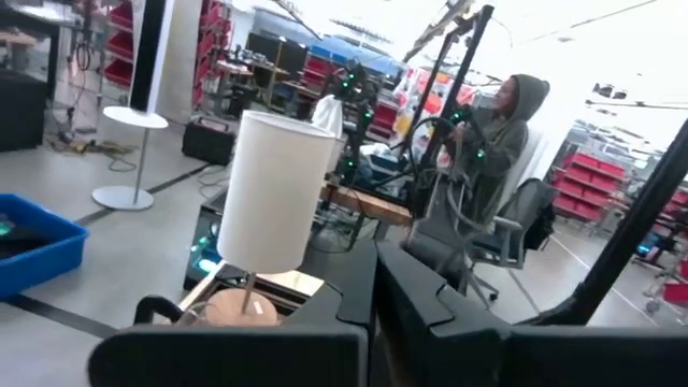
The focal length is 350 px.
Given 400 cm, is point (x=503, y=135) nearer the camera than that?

yep

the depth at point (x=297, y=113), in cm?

528.5 cm

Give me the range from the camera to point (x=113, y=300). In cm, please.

179.1 cm

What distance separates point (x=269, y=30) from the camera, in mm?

5260 mm

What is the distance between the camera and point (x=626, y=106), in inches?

185.2 in

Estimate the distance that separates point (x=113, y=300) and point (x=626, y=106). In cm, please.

607.7 cm

